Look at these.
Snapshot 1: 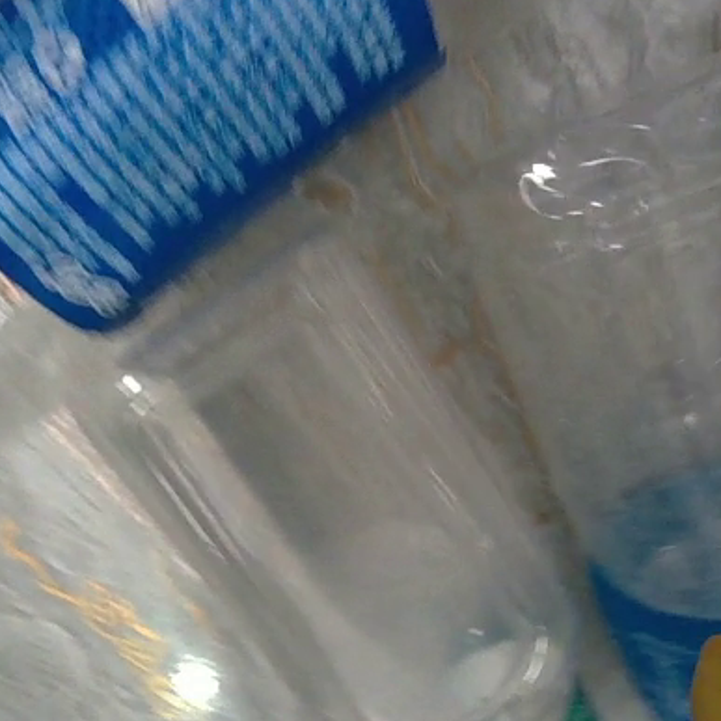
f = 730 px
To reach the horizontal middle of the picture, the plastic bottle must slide left.
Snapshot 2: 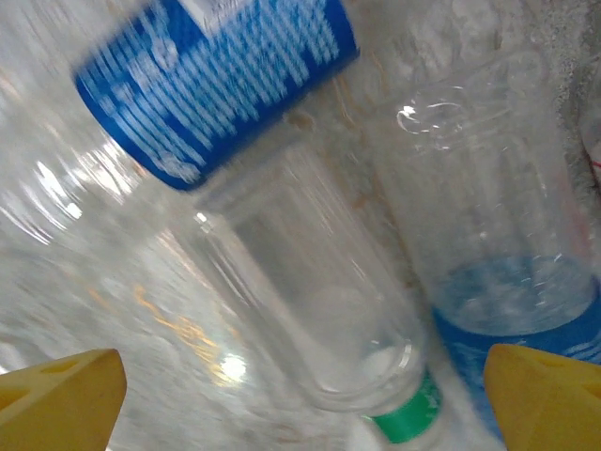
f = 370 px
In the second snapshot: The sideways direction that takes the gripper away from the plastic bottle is left.
